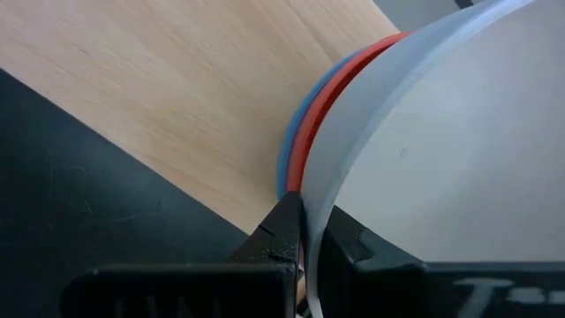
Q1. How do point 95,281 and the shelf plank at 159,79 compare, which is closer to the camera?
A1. point 95,281

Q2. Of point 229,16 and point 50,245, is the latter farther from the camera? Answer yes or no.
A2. Yes

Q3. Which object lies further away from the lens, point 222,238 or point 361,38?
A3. point 222,238

